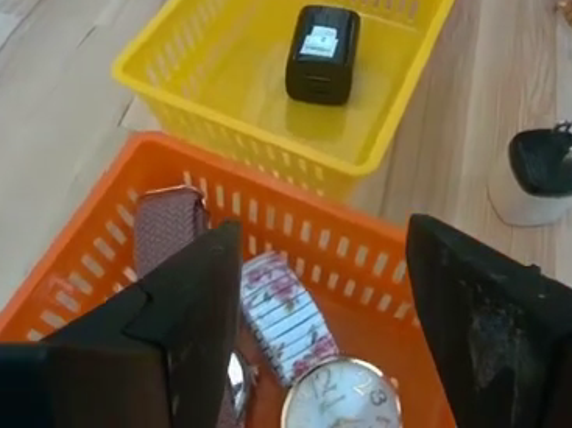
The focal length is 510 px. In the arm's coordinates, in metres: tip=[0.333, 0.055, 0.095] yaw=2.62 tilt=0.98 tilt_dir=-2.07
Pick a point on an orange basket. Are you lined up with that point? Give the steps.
Orange basket: pixel (340, 246)
Where the gripper would land if it went straight down: (322, 335)
Gap right in the picture ≈ 0.007 m
Gap up in the picture ≈ 0.028 m
Picture right, in the arm's axes = (cos(yaw), sin(yaw)) = (cos(2.62), sin(2.62)) = (-0.867, 0.498)
Picture up, in the arm's axes = (-sin(yaw), cos(yaw)) = (-0.498, -0.867)
Move = gap right × picture right + gap up × picture up = 0.007 × (-0.867, 0.498) + 0.028 × (-0.498, -0.867) = (-0.020, -0.021) m
Target = tip + move = (0.333, 0.055) + (-0.020, -0.021) = (0.313, 0.034) m
Distance to move = √((-0.020)² + (-0.021)²) = 0.029 m
Lined up (within 0.02 m)? 0.029 ≥ 0.02, so no
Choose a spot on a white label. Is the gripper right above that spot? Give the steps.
White label: pixel (320, 44)
Where the gripper would land if it went straight down: (322, 335)
Gap right in the picture ≈ 0.005 m
Gap up in the picture ≈ 0.133 m
Picture right, in the arm's axes = (cos(yaw), sin(yaw)) = (cos(2.62), sin(2.62)) = (-0.867, 0.498)
Picture up, in the arm's axes = (-sin(yaw), cos(yaw)) = (-0.498, -0.867)
Move = gap right × picture right + gap up × picture up = 0.005 × (-0.867, 0.498) + 0.133 × (-0.498, -0.867) = (-0.071, -0.113) m
Target = tip + move = (0.333, 0.055) + (-0.071, -0.113) = (0.262, -0.058) m
Distance to move = √((-0.071)² + (-0.113)²) = 0.133 m
Lined up (within 0.02 m)? 0.133 ≥ 0.02, so no
